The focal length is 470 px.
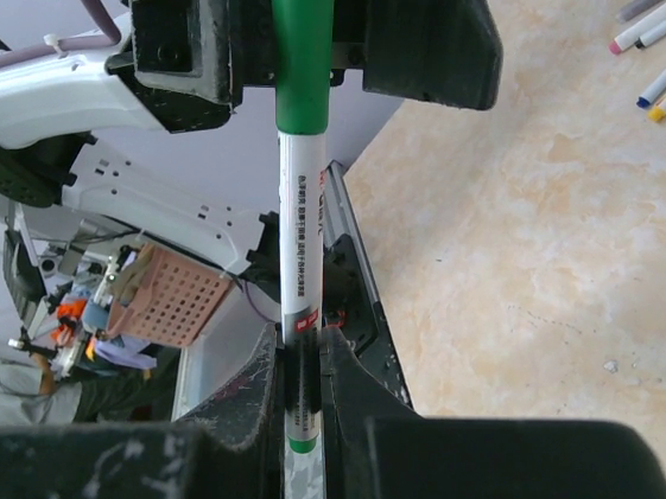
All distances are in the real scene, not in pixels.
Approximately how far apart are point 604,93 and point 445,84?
1.231 ft

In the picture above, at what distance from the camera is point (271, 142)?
2.620 ft

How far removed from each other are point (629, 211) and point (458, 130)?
10.09 inches

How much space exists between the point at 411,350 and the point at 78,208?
0.36 metres

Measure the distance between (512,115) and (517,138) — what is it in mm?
35

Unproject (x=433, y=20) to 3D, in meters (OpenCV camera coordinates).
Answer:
(0.023, -0.053, 0.110)

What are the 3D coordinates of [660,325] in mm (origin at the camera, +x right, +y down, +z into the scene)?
(205, 47, 290)

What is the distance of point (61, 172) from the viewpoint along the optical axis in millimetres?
426

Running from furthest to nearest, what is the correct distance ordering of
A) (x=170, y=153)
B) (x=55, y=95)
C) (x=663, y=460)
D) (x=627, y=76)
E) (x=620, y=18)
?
(x=170, y=153) → (x=620, y=18) → (x=627, y=76) → (x=55, y=95) → (x=663, y=460)

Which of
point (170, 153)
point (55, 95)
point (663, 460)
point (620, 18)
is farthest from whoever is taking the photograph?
point (170, 153)

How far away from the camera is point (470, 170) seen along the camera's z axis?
51.0 centimetres

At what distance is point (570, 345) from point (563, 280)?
2.10 inches

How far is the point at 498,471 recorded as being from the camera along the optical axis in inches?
1.26

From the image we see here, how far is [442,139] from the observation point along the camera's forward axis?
582 millimetres

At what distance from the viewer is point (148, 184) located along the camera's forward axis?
46.8 cm

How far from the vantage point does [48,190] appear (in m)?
0.43

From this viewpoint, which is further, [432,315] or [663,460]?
[432,315]

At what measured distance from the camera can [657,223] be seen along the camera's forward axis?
321mm

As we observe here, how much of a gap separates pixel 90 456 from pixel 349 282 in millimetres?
549

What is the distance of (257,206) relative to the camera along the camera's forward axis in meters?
0.87

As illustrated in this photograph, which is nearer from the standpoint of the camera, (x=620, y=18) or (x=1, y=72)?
(x=1, y=72)

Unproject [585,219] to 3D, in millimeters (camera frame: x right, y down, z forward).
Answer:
(198, -23, 367)

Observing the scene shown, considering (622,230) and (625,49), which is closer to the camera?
(622,230)
